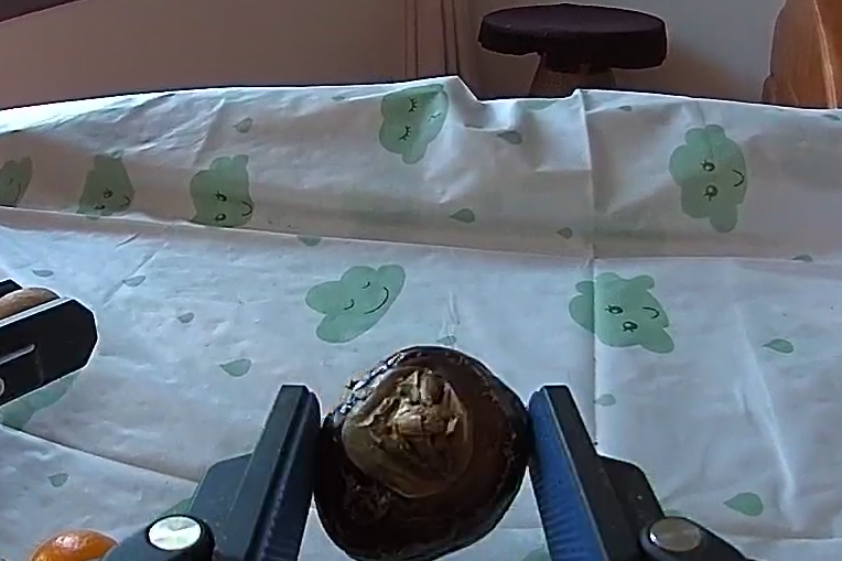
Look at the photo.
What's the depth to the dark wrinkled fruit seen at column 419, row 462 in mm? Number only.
102

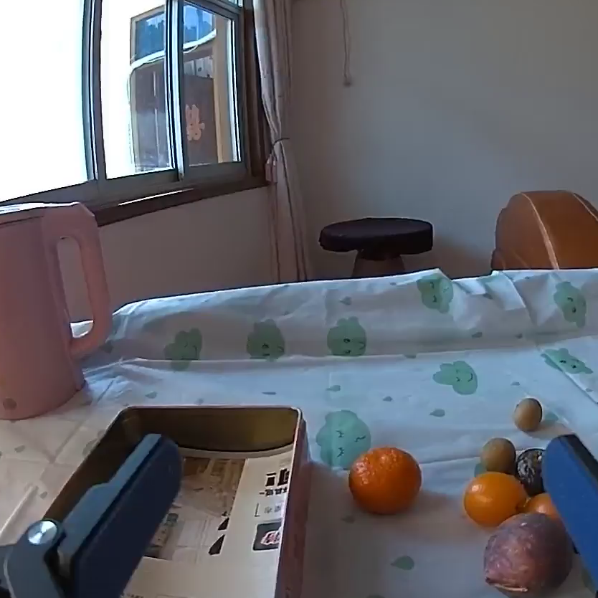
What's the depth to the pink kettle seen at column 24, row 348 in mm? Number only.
352

